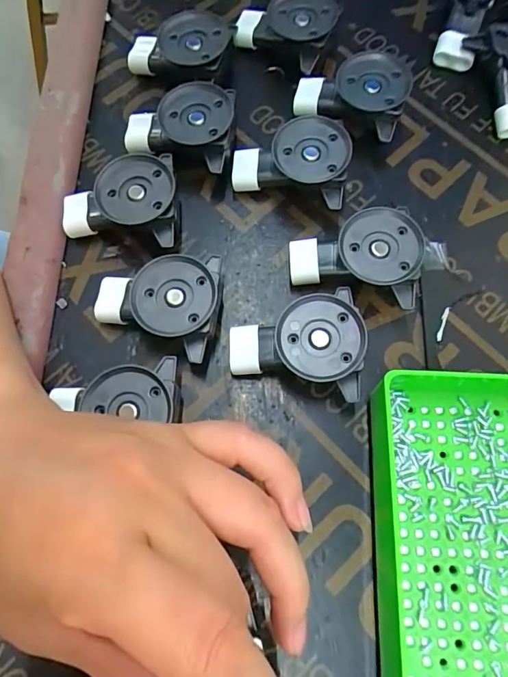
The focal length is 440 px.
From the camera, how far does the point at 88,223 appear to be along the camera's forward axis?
0.241m

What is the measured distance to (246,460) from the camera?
14.5cm

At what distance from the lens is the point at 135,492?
4.63 inches

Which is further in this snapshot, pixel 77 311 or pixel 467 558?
pixel 77 311

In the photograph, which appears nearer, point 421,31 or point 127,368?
point 127,368

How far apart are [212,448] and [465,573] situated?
0.133 meters

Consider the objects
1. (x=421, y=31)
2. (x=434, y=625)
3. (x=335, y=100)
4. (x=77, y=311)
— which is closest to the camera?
(x=434, y=625)

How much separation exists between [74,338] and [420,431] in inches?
7.28

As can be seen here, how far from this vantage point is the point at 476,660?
0.181 m

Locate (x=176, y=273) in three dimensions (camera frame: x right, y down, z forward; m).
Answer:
(-0.038, -0.032, 0.217)

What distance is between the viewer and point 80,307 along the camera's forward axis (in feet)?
0.790

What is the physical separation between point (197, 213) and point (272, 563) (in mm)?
196

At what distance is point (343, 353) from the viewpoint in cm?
20.6

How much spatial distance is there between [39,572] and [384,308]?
19.8 centimetres

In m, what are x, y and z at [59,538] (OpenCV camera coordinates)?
(-0.047, 0.048, 0.105)

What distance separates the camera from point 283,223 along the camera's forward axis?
25.8 centimetres

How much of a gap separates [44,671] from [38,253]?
0.665ft

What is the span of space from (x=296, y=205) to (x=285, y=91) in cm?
8.6

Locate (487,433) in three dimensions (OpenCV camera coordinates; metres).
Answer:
(0.111, 0.045, 0.208)

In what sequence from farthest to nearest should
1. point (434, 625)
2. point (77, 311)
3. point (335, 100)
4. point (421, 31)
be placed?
point (421, 31)
point (335, 100)
point (77, 311)
point (434, 625)

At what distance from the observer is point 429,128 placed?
276 millimetres

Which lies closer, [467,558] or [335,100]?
[467,558]

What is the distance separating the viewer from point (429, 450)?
0.679 feet
